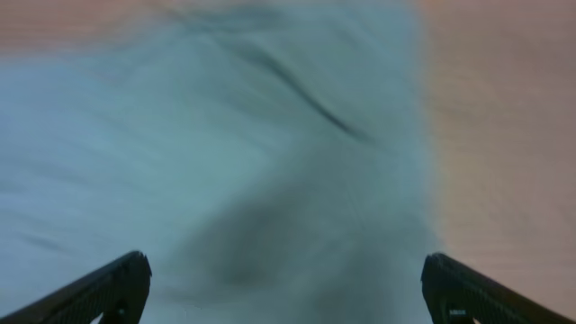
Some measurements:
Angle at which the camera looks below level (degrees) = 85°
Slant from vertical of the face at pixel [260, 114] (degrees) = 90°
